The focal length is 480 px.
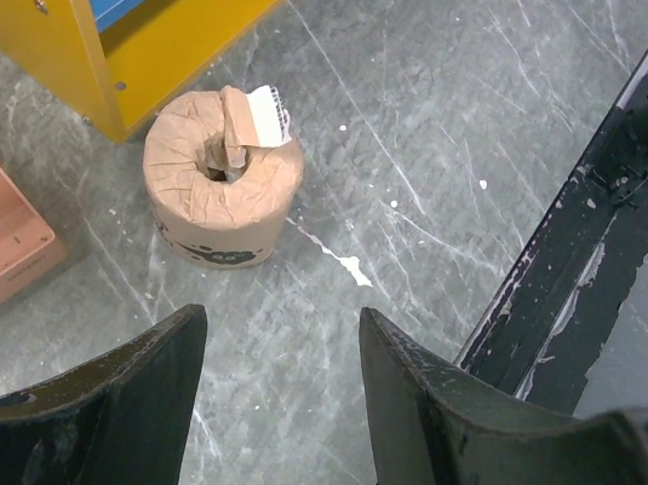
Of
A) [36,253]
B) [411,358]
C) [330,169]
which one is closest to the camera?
[411,358]

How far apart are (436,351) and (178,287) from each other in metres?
0.24

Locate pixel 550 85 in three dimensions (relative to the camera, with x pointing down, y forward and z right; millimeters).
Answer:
(-187, 582, 269)

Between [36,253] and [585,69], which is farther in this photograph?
[585,69]

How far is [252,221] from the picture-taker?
319 millimetres

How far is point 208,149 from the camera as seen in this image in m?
0.34

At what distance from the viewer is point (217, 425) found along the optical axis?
14.68 inches

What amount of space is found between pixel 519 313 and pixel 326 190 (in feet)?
0.73

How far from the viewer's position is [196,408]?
1.224 ft

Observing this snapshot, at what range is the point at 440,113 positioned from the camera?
20.84 inches

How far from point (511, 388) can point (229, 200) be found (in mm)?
312

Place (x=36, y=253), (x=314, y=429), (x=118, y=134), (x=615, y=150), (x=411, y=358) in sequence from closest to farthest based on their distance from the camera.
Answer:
(x=411, y=358) → (x=36, y=253) → (x=314, y=429) → (x=118, y=134) → (x=615, y=150)

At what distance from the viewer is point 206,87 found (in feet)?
1.55

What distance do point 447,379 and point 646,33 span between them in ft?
2.47

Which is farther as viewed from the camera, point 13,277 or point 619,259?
point 619,259

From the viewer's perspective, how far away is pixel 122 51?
0.45m

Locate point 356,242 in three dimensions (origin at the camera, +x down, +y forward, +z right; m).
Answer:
(0.000, 0.455, 0.031)

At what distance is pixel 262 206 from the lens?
322 mm

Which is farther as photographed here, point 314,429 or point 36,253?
point 314,429

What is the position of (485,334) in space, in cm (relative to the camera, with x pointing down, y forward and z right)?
(8.8, 45.5, 15.3)

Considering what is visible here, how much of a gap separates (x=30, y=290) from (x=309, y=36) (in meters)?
0.38

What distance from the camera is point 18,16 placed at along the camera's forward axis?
1.120 feet

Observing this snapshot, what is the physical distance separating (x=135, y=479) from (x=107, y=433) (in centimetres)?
2.0
